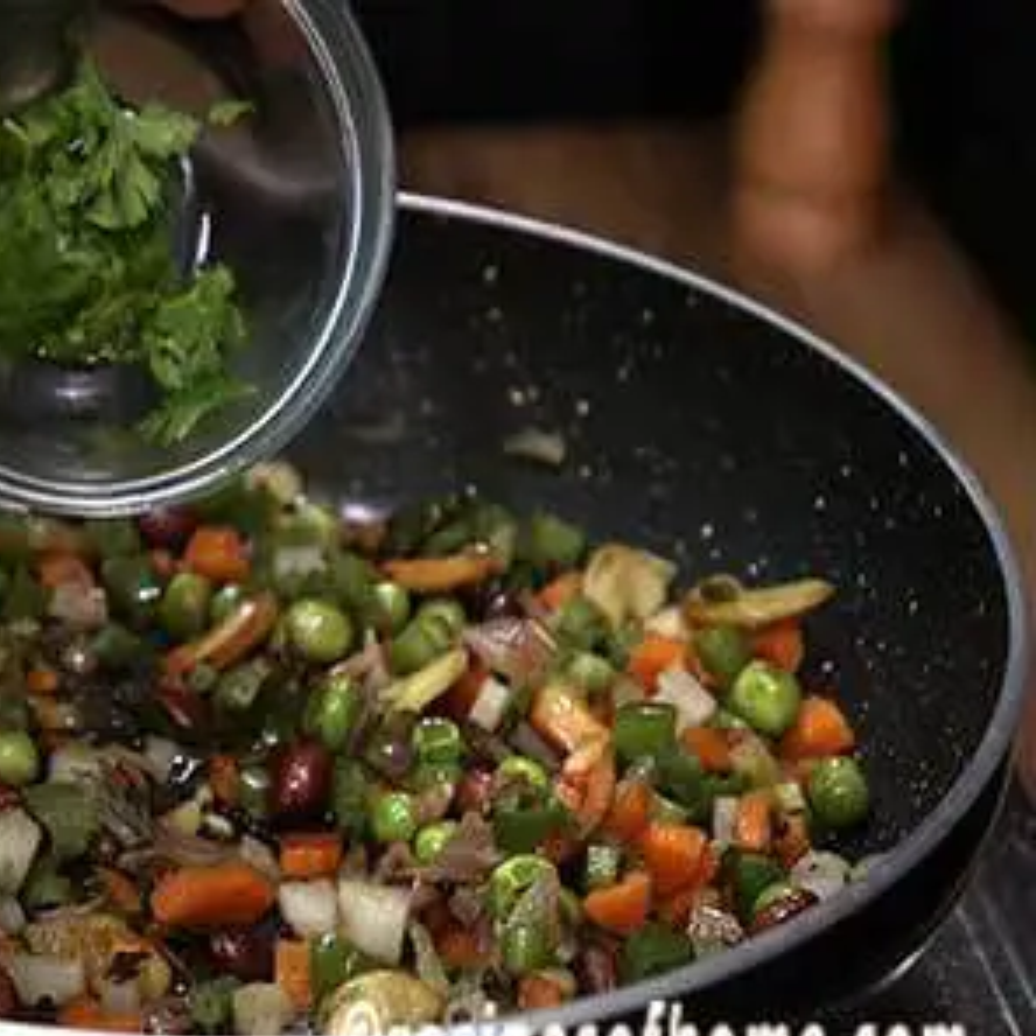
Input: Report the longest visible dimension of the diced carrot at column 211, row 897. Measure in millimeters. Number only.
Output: 17
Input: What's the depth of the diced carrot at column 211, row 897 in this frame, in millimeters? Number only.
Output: 592
